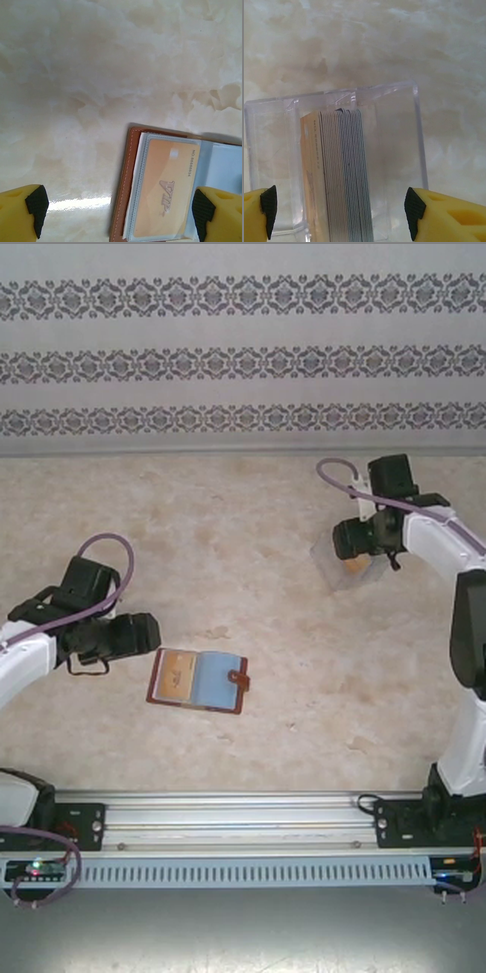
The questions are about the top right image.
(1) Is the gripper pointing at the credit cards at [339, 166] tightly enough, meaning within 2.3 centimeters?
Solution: yep
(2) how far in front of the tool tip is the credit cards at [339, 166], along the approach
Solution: Close to 11 millimeters.
